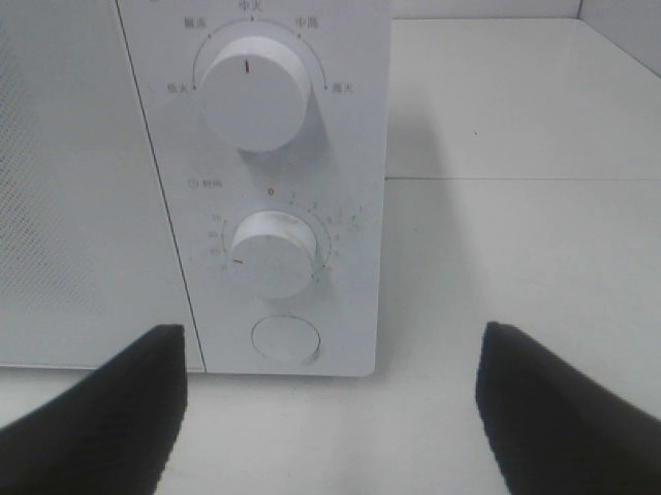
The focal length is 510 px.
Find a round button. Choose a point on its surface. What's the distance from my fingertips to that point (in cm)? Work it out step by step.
Where the fingertips would meet: at (331, 362), depth ≈ 12.0 cm
Round button: at (286, 338), depth ≈ 26.5 cm
Forward = object depth - fingertip depth = 26.5 - 12.0 = 14.5 cm
Right of the fingertips ≈ -2.3 cm
Down from the fingertips ≈ 2.6 cm
Straight-line distance = √(forward² + right² + down²) = √(14.5² + (-2.3)² + 2.6²) = 14.9 cm
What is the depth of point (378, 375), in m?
0.303
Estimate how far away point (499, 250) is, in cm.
40.3
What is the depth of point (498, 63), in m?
0.768
